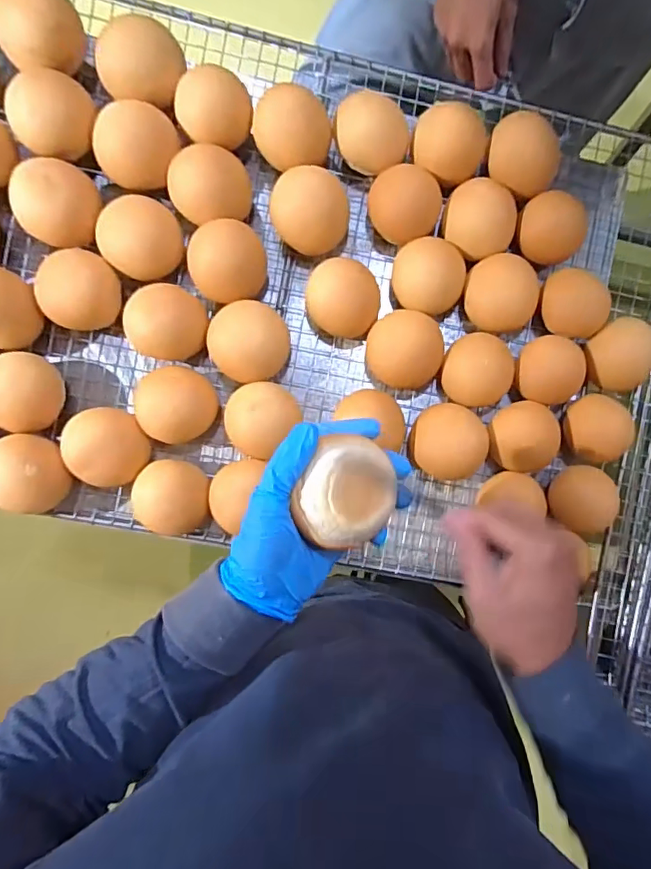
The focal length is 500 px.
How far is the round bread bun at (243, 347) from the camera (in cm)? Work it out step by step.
Edges: (247, 300), (247, 384)
Actual size ≈ 8.8 cm
Size in the image = 384 − 300 = 84 px
Depth = focal length × actual size / size in the image = 500 × 8.8 / 84 = 52.4 cm
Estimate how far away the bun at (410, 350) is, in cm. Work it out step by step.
Edges: (404, 309), (404, 391)
Actual size ≈ 8.7 cm
Size in the image = 391 − 309 = 82 px
Depth = focal length × actual size / size in the image = 500 × 8.7 / 82 = 53.0 cm
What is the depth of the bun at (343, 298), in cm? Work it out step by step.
Edges: (342, 257), (342, 340)
Actual size ≈ 8.7 cm
Size in the image = 340 − 257 = 83 px
Depth = focal length × actual size / size in the image = 500 × 8.7 / 83 = 52.4 cm
